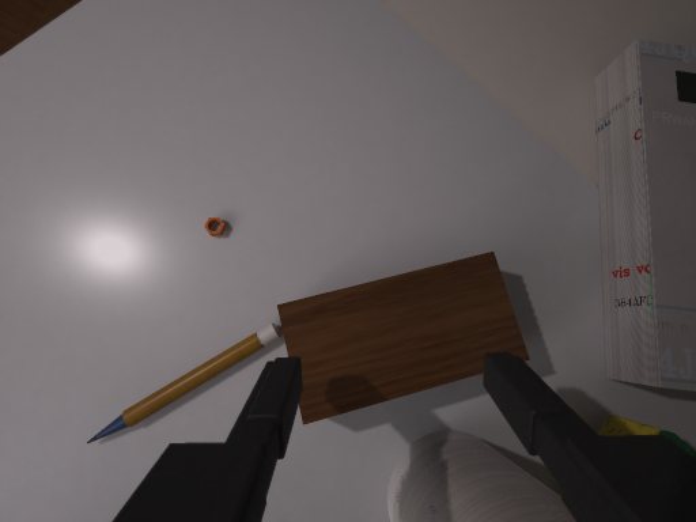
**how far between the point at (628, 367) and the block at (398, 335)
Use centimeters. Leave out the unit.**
12.8

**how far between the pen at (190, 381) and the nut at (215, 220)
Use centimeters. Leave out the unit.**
8.7

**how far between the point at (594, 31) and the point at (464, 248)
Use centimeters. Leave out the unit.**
19.0

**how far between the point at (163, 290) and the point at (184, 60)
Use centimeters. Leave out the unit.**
14.6

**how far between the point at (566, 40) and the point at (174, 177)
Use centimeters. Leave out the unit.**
27.8

